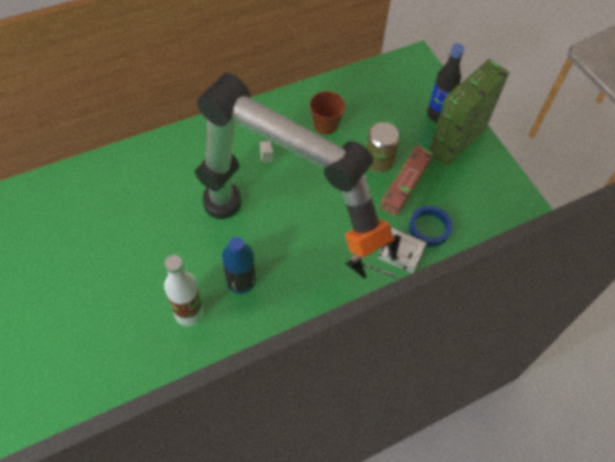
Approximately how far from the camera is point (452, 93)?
1.480m

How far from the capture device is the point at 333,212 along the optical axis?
1560 mm

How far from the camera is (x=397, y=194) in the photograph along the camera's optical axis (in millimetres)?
1544

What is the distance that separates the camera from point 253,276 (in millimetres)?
1417

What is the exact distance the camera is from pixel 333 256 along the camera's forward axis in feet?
4.922

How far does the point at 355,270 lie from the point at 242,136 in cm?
53.6

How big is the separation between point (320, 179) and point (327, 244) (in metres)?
0.179

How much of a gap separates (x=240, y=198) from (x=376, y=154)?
0.334m

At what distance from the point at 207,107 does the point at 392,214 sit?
1.829ft

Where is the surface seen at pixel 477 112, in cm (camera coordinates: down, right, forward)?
(-27.4, 39.3, 152.1)

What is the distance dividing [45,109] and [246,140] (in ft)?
1.730

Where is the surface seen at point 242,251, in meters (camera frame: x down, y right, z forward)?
(0.040, -0.128, 1.332)

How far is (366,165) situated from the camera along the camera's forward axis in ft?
4.072

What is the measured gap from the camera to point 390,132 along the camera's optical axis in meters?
1.545

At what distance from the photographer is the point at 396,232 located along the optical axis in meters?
1.506

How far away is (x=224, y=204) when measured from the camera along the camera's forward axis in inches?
59.66

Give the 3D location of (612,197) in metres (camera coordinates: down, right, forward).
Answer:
(-0.048, 0.437, 0.927)
